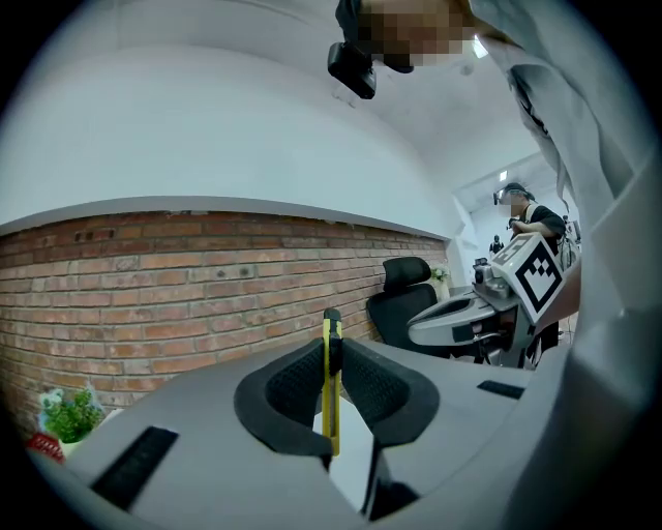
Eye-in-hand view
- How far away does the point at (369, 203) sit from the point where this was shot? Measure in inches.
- Depth: 31.3 inches.
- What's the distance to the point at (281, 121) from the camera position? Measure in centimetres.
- Depth: 57.7 centimetres.
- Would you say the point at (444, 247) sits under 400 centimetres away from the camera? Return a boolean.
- true
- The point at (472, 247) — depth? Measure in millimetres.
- I'd estimate 1942 millimetres.
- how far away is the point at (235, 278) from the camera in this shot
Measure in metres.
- It's roughly 0.543 metres from the lens.
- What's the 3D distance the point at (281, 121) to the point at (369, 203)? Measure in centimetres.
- I get 60.7 centimetres.
